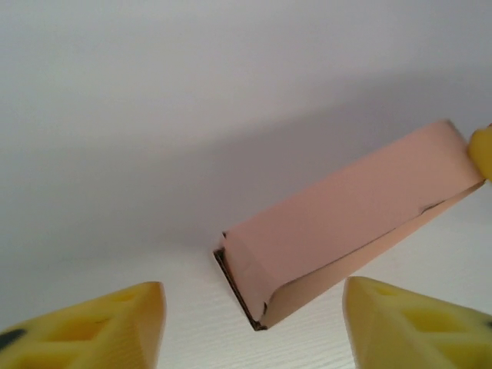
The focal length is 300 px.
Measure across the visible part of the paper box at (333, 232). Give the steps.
Real size ≈ 13.6 cm
Endpoints: (232, 287), (469, 159)
Size in pixels = √((469 - 232)² + (287 - 159)²) = 269 px
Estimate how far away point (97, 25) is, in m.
0.271
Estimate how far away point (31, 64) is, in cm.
25.2
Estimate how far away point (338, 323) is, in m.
0.230
